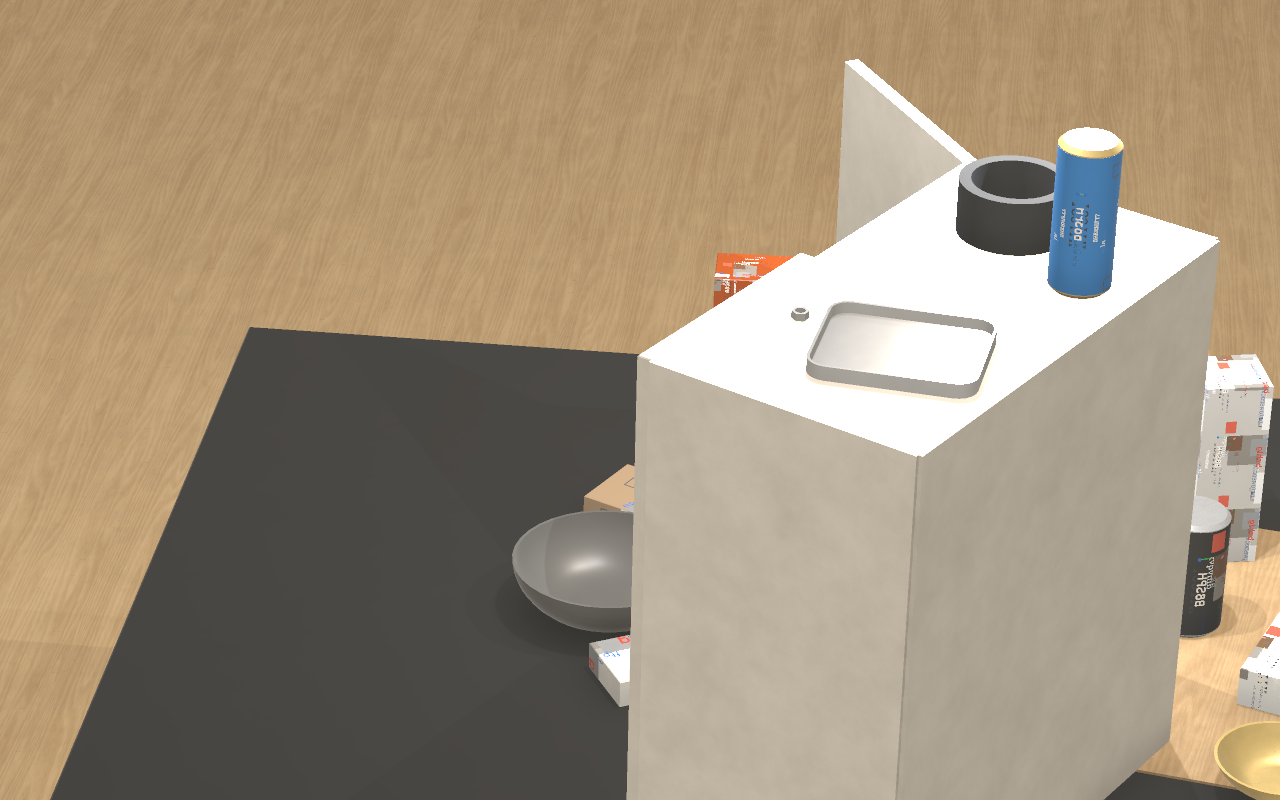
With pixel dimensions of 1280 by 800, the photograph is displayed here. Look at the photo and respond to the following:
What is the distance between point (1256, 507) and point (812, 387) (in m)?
0.882

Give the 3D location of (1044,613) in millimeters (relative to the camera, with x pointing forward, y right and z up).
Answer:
(3350, 336, -177)

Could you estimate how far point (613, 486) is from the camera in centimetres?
399.8

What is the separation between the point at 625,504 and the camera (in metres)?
3.967

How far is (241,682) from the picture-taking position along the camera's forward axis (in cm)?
371.7

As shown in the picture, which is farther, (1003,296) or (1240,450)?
(1240,450)

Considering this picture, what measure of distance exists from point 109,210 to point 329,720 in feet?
8.483

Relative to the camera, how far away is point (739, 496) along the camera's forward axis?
3201mm

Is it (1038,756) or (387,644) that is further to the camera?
(387,644)

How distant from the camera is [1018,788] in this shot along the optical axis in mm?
3413

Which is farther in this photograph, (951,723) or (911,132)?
(911,132)

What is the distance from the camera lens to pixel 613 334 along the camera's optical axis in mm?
5806

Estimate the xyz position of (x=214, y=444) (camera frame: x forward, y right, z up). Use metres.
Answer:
(4.110, -0.433, -0.045)

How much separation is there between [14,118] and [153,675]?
2.834 meters

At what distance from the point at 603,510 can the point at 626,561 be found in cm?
5.4

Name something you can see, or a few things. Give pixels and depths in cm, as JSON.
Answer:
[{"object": "box", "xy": [1235, 445], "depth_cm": 387.8}, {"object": "bowl", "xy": [580, 569], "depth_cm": 388.7}]

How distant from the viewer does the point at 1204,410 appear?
3855 mm

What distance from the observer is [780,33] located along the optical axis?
22.251ft
